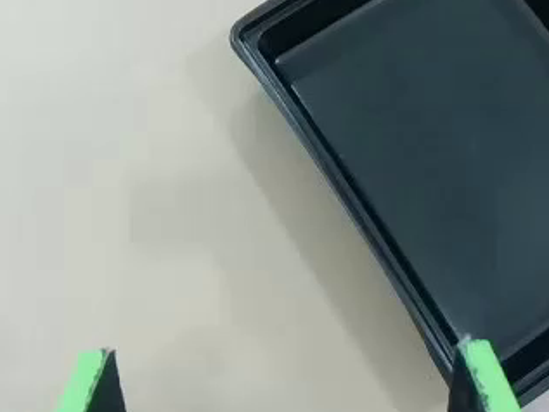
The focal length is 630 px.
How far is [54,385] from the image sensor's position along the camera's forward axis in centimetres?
27.3

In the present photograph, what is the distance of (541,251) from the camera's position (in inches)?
9.90

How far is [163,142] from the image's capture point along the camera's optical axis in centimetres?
28.0

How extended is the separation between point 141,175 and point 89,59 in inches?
2.57

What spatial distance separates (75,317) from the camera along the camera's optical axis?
27.6 cm

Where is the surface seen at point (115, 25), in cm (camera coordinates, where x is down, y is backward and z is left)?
(-8.8, -29.0, 7.8)

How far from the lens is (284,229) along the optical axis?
0.879 ft

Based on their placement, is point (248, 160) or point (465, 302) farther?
point (248, 160)

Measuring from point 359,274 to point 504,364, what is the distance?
7.3 centimetres

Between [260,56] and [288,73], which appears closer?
[260,56]

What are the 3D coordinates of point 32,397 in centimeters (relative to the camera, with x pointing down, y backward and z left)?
(9.2, -27.4, 11.5)

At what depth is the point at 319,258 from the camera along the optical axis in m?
0.27

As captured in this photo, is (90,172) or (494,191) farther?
(90,172)

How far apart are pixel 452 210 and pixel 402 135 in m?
0.04

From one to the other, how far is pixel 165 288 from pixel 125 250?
0.083 feet

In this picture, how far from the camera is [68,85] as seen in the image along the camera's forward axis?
29.0 cm

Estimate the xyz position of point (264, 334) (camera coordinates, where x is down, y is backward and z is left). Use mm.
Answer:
(55, -264, 5)

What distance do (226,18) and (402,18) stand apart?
82mm

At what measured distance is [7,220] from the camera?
28.6 centimetres

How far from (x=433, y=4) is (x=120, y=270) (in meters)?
0.19

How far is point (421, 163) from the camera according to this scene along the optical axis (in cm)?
26.3
